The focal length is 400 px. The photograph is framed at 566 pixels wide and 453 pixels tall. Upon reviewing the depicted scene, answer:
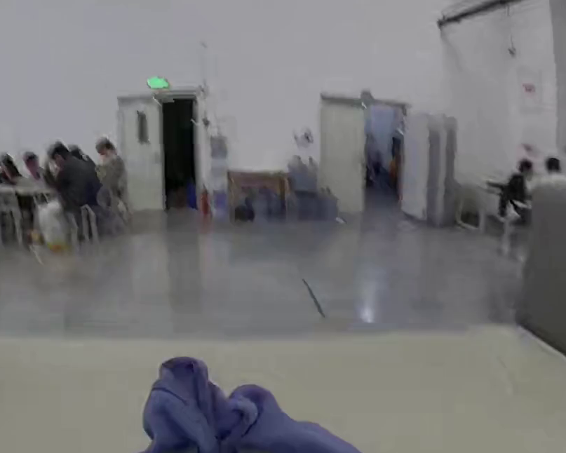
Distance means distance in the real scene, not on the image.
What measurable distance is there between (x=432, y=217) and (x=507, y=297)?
3625mm

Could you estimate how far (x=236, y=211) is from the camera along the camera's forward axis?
21.471ft

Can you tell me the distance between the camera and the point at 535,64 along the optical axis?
6.737m

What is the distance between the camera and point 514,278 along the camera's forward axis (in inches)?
151.18

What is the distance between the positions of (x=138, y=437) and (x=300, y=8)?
7.521m

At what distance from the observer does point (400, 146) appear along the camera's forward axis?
25.450 feet

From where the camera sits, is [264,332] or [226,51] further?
[226,51]

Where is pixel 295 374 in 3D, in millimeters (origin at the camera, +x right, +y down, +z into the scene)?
(39, 376, 972)

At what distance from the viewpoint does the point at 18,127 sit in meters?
6.145

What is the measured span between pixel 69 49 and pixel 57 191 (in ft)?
12.103

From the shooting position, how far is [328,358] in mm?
1057

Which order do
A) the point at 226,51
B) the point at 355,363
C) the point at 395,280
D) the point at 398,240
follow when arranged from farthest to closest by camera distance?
the point at 226,51 → the point at 398,240 → the point at 395,280 → the point at 355,363

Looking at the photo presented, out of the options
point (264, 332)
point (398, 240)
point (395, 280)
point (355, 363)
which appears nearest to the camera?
point (355, 363)

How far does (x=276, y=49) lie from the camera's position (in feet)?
22.291

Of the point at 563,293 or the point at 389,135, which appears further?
the point at 389,135

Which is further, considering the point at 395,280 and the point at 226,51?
the point at 226,51

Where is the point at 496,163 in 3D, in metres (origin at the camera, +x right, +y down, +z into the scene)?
(4.591, -1.433, 7.847)

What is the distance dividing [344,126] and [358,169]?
83.1cm

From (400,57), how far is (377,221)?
10.660ft

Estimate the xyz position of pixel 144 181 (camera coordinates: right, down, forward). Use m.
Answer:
(-2.433, -0.849, 6.805)

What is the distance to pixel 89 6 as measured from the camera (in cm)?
600.5

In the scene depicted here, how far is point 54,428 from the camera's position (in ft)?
2.169

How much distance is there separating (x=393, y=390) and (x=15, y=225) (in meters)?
5.195
